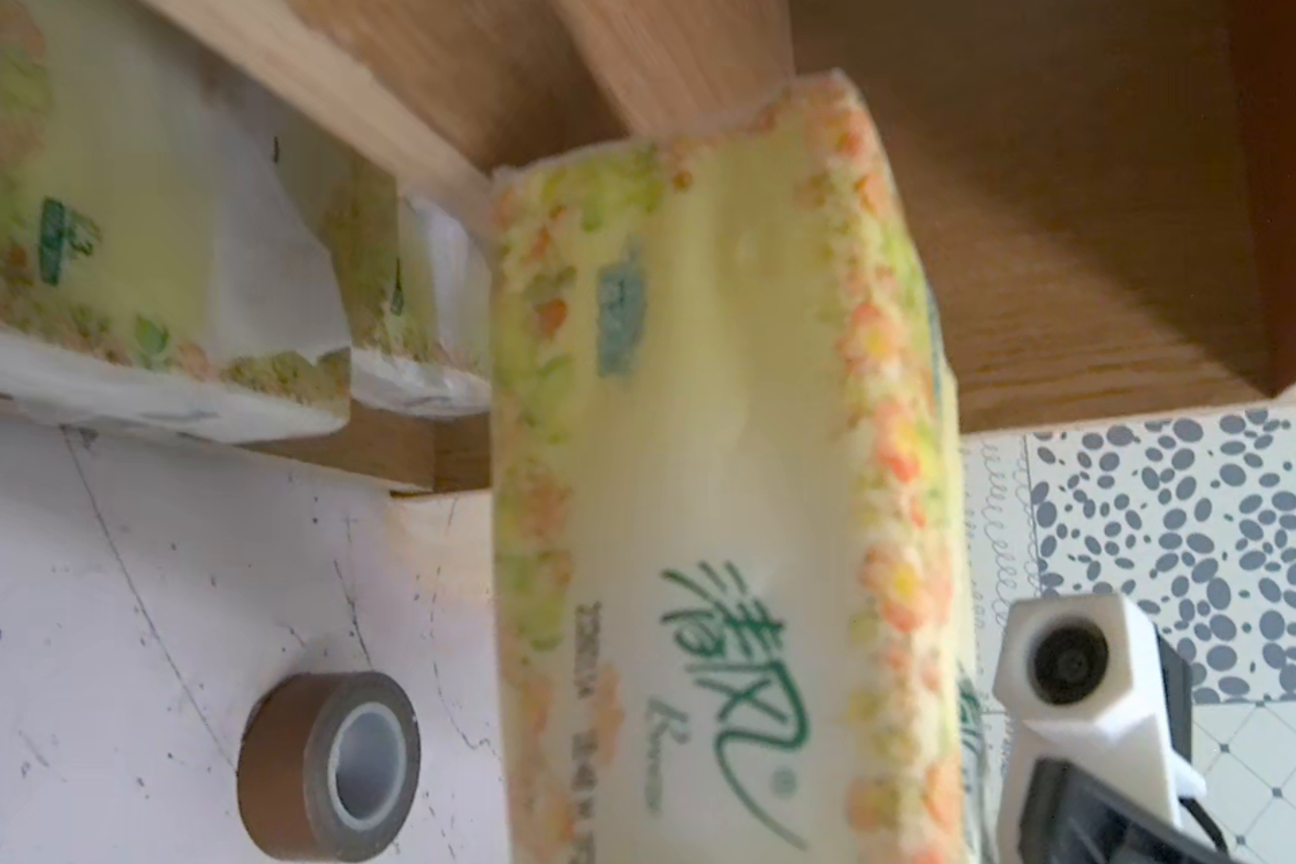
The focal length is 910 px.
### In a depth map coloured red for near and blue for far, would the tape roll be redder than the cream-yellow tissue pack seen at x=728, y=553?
no

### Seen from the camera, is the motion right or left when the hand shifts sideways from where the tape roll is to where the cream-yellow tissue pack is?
right

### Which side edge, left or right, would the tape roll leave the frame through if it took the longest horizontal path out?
right

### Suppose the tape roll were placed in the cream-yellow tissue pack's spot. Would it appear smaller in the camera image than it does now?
no

